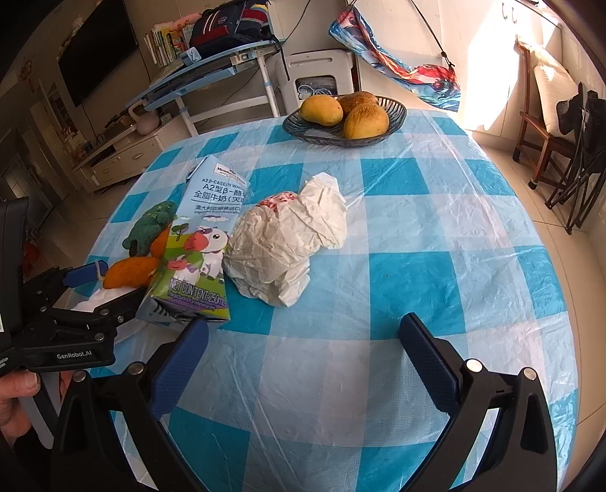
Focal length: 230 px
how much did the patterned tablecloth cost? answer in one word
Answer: unknown
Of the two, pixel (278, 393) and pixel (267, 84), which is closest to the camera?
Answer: pixel (278, 393)
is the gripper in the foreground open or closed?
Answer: the gripper is open, with its two jaws spread apart.
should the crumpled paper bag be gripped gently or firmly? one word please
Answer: gently
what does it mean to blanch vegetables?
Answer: boil briefly, then cool in ice water
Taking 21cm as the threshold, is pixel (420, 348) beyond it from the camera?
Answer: Nope.
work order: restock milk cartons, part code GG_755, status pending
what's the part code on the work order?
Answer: it's GG_755
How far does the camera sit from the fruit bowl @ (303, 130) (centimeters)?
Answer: 26.0
